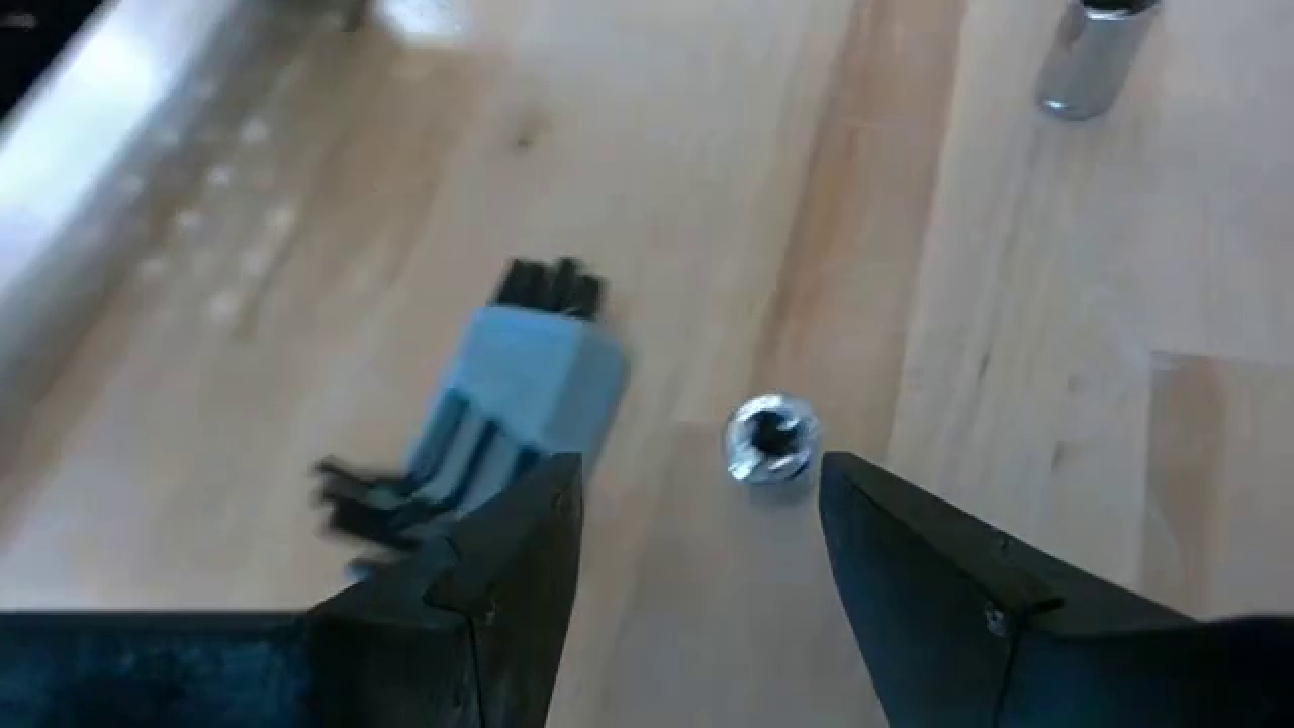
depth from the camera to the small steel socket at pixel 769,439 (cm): 12
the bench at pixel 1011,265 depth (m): 0.14
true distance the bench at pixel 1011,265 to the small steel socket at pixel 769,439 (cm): 7
